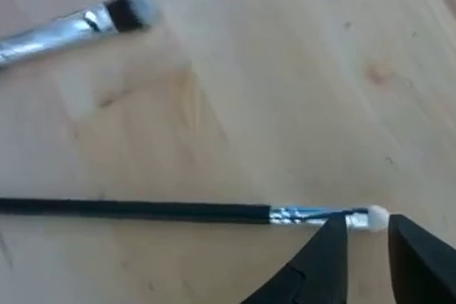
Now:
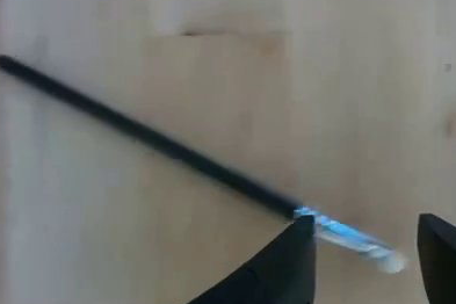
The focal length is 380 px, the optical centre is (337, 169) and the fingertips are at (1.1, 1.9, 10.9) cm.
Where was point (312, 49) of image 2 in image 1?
[219, 65]
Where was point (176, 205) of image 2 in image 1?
[150, 253]
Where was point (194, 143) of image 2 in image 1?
[149, 197]
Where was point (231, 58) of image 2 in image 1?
[152, 107]
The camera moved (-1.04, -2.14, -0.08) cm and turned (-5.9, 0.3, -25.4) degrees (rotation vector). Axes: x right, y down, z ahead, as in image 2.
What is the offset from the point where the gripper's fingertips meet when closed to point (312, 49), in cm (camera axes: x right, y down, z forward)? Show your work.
Match in image 1: (219, 65)
Lens distortion: small
Corrected for the turn = (219, 65) rotated by (5.9, -0.3, 25.4) degrees = (279, -21)
Parallax in y = -21 - 49 = -70 px
Pixels from centre = -21 - 169 = -190 px
Depth = (focal length * move down - pixels from centre * move ahead) / parallax = (380 * (-2.14) - (-190) * (-0.08)) / (-70) = (-813.2 - 15.2) / (-70) = -828.4 / (-70) = 11.8 cm
Right of the camera = (x - centre x) * depth / focal length = (312 - 337) * 11.8 / 380 = -0.8 cm
Down from the camera = (y - centre y) * depth / focal length = (49 - 169) * 11.8 / 380 = -3.7 cm
Offset = (right, down, depth) - fingertips = (-0.8, -3.7, 11.8) - (1.1, 1.9, 10.9) = (-1.9, -5.6, 0.9) cm
Between the fingers? no
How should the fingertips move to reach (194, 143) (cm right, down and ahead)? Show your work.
Match in image 1: (149, 197)
Lens distortion: small
Corrected for the turn = (149, 197) rotated by (5.9, -0.3, 25.4) degrees = (160, 74)
Parallax in y = 74 - 143 = -69 px
Pixels from centre = 74 - 169 = -95 px
Depth = (focal length * move down - pixels from centre * move ahead) / parallax = (380 * (-2.14) - (-95) * (-0.08)) / (-69) = (-813.2 - 7.6) / (-69) = -820.8 / (-69) = 11.9 cm
Right of the camera = (x - centre x) * depth / focal length = (194 - 337) * 11.9 / 380 = -4.5 cm
Down from the camera = (y - centre y) * depth / focal length = (143 - 169) * 11.9 / 380 = -0.8 cm
Offset = (right, down, depth) - fingertips = (-4.5, -0.8, 11.9) - (1.1, 1.9, 10.9) = (-5.6, -2.7, 1.0) cm
Between the fingers? no
